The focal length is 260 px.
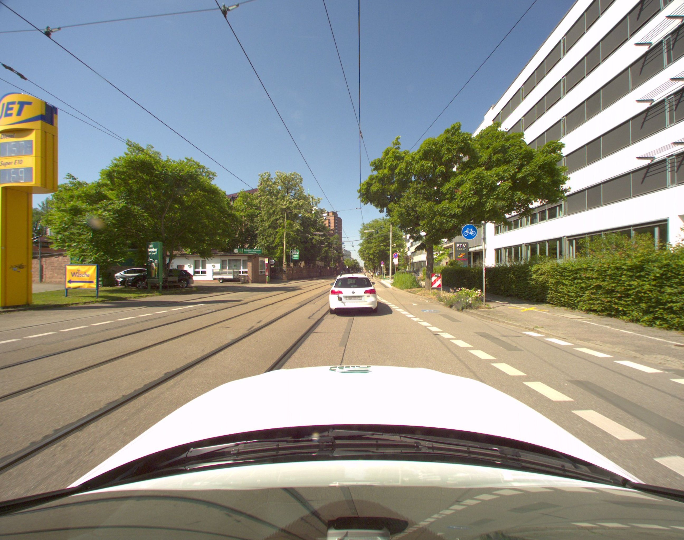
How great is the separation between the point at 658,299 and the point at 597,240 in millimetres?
10361

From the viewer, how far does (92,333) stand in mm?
6559

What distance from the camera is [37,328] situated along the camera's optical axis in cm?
746

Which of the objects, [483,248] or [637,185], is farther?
[483,248]

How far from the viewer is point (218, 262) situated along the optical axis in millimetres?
30969

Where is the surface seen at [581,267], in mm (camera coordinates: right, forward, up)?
(7756, 8456, 38)

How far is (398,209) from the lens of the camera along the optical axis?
13235mm

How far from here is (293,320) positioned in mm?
8141

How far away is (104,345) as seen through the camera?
5.43m

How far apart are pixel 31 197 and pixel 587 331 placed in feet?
63.9

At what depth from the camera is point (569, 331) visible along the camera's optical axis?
6.29 meters

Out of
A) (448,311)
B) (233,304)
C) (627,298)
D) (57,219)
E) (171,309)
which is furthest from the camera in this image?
(57,219)

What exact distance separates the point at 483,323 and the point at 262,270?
103 ft

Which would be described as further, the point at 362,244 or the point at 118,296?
the point at 362,244

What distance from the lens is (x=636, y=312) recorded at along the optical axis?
6.83 m

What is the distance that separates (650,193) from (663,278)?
1244 centimetres

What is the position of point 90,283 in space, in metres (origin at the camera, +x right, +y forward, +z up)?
(-12.61, 12.59, -0.70)

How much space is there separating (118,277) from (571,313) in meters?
31.8

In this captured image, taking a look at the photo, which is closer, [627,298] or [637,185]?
[627,298]

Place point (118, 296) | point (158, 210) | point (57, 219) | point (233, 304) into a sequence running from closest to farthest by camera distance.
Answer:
point (233, 304)
point (118, 296)
point (57, 219)
point (158, 210)

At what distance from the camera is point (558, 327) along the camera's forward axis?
6.61m

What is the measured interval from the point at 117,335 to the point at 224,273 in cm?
2432

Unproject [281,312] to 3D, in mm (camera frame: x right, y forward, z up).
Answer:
(-2520, 9874, -1659)
